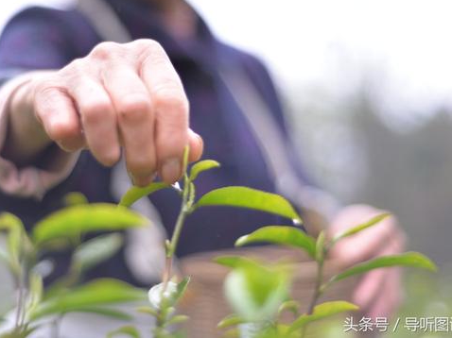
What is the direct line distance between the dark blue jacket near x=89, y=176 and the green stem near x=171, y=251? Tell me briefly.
Best guess: 0.76m.

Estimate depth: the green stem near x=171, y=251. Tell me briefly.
Estimated at 0.66m.

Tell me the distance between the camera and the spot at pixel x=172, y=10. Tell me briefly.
1.74m.

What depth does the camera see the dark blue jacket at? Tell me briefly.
1.42m.

